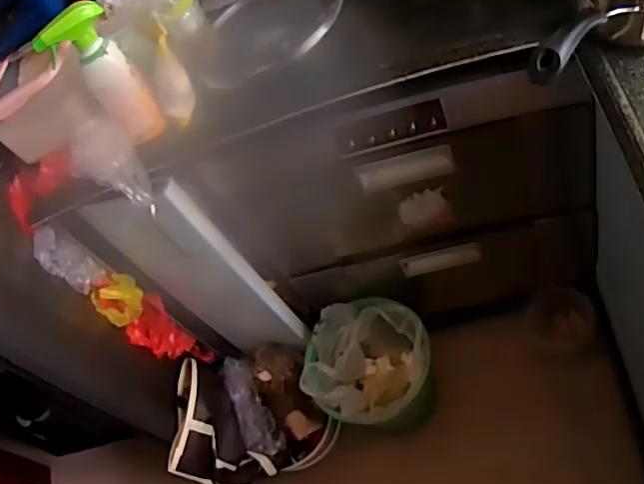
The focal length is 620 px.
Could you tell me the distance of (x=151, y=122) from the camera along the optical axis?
845 mm

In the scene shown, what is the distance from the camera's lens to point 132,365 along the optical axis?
117.7 centimetres

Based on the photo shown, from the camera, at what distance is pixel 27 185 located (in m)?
0.93

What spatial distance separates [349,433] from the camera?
131.3 cm

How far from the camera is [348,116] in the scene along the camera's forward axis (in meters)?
0.84

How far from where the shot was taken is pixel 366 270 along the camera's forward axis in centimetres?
122.3

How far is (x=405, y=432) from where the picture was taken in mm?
1276

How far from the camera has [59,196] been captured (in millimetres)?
896
